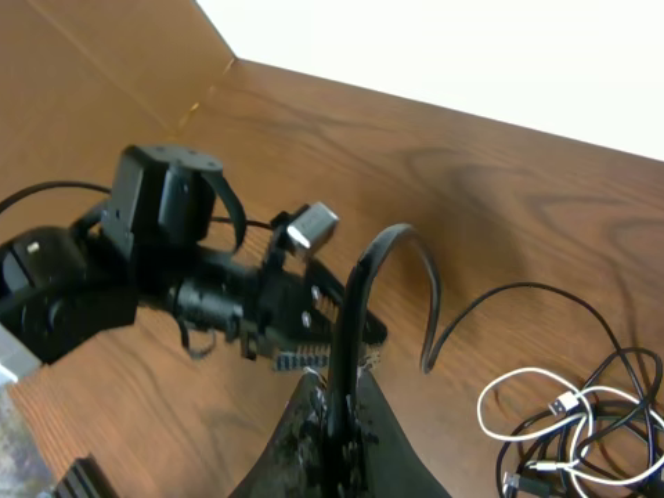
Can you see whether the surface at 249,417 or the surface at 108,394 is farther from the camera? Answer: The surface at 108,394
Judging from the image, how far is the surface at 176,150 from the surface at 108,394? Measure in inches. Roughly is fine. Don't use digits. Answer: Twenty-one inches
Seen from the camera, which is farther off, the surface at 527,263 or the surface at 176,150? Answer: The surface at 527,263
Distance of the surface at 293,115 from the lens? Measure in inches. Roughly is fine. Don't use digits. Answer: Thirty-two inches
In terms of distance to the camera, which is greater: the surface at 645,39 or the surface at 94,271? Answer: The surface at 645,39
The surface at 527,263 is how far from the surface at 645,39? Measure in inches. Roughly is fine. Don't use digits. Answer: Ten inches
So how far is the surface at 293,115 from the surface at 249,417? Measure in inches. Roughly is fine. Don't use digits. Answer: Twenty inches
